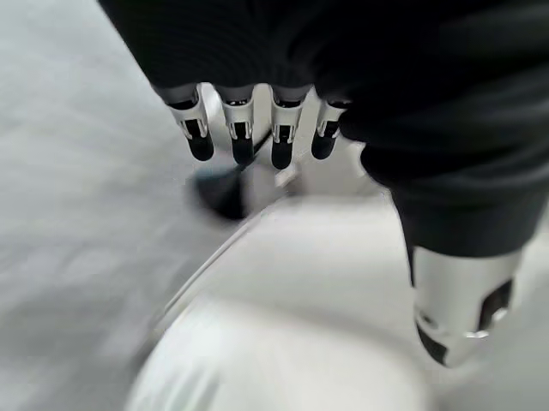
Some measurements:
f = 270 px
- pixel (462, 262) camera range: 3.0 inches
- pixel (201, 167) depth from viewpoint: 31.6 inches
- pixel (431, 364) observed depth: 10.5 inches
